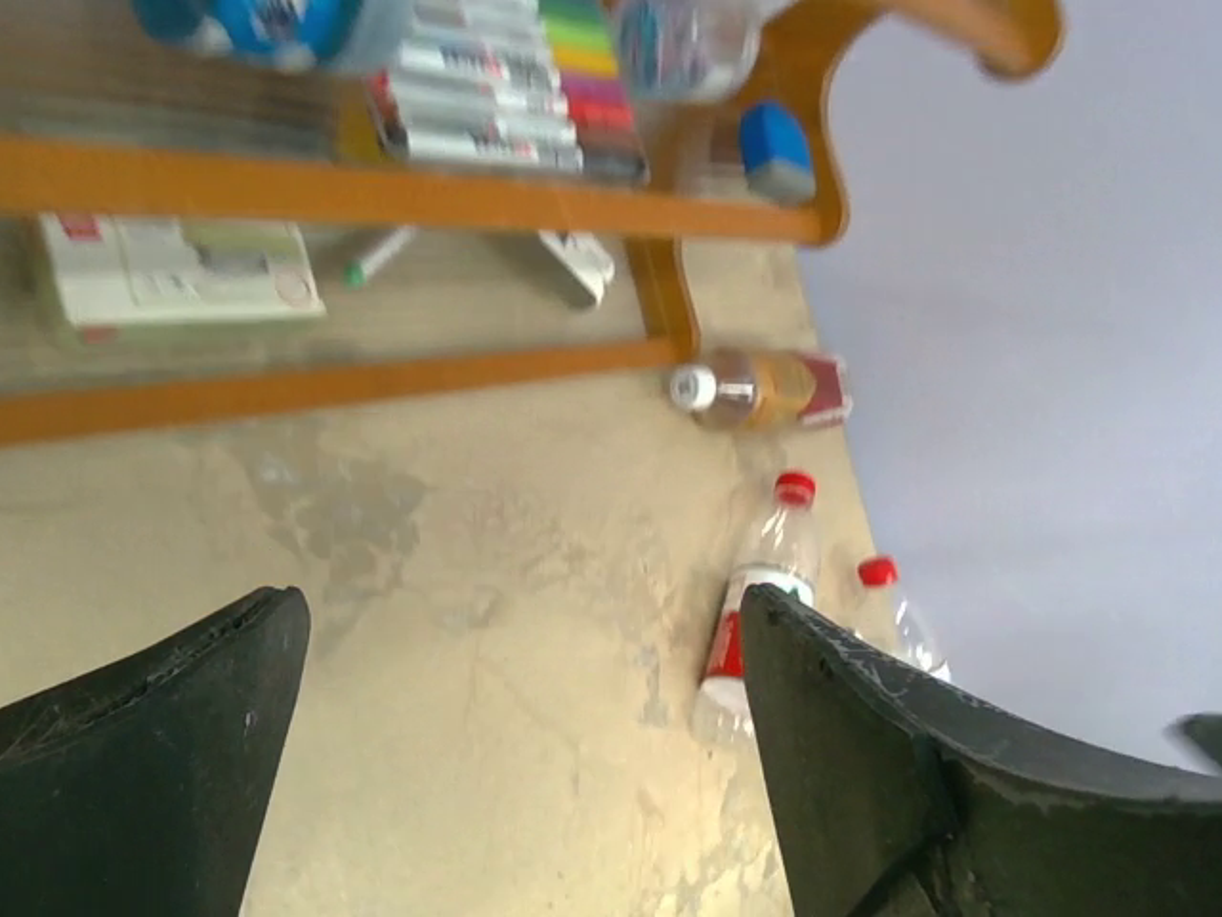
Estimate, in the real 3D scene, the distance from the bottle at [749, 390] to the white cap at [694, 386].
(A) 2 in
(B) 1 in
A
Would a 5 in slot accommodate the bottle at [749, 390] widthwise?
(A) No
(B) Yes
B
